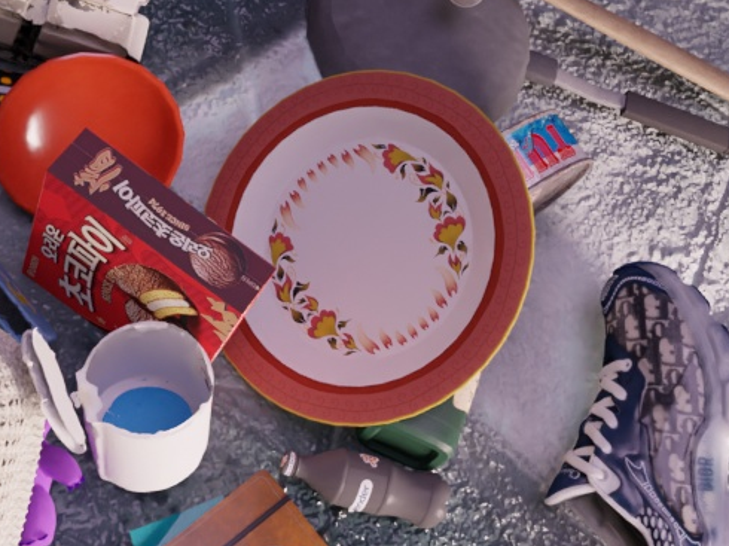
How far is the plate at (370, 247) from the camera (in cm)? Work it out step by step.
Opposite edges: (370, 70), (370, 427)
Physical size ≈ 23.0 cm
Size in pixels = 427 - 70 = 357 px
Focal length ≈ 1370 px
Distance = focal length · physical size / size in pixels = 1370 · 23.0 / 357 = 88.3 cm
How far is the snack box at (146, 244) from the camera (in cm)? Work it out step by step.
Opposite edges: (44, 177), (241, 322)
Physical size ≈ 14.7 cm
Size in pixels = √((241 - 44)² + (322 - 177)²) = 245 px
Distance = focal length · physical size / size in pixels = 1370 · 14.7 / 245 = 82.2 cm
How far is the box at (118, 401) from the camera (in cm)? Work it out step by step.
Opposite edges: (31, 380), (214, 380)
Physical size ≈ 10.5 cm
Size in pixels = 214 - 31 = 183 px
Distance = focal length · physical size / size in pixels = 1370 · 10.5 / 183 = 78.6 cm
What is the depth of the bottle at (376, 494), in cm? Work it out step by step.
Opposite edges: (281, 465), (448, 504)
Physical size ≈ 11.0 cm
Size in pixels = √((448 - 281)² + (504 - 465)²) = 171 px
Distance = focal length · physical size / size in pixels = 1370 · 11.0 / 171 = 88.1 cm
